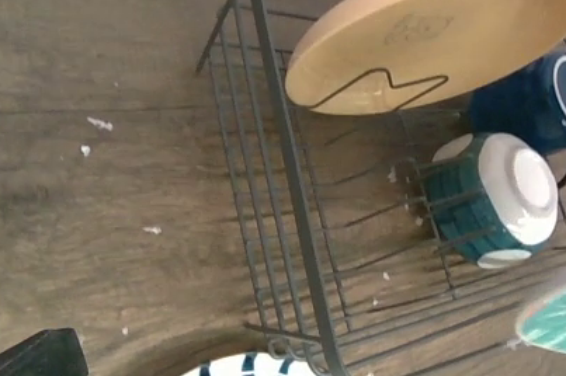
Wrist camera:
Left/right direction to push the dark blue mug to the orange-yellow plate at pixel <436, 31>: left.
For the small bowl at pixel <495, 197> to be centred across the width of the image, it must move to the left.
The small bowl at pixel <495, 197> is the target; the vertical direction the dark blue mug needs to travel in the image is down.
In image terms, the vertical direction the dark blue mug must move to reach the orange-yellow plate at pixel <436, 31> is up.
